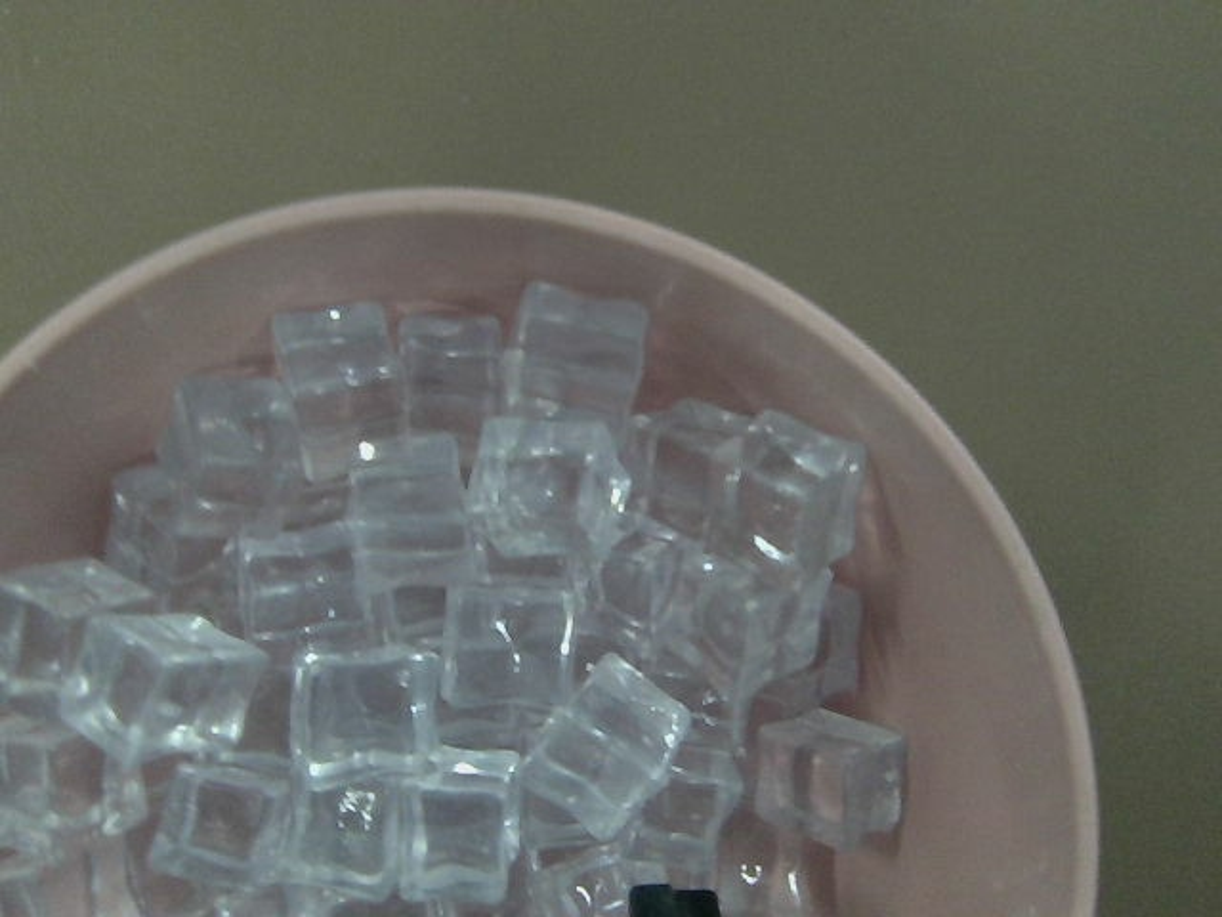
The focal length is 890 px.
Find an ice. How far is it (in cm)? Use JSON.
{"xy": [600, 755], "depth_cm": 17.3}
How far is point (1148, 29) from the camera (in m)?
0.230
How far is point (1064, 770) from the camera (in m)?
0.139
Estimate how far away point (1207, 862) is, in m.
0.237
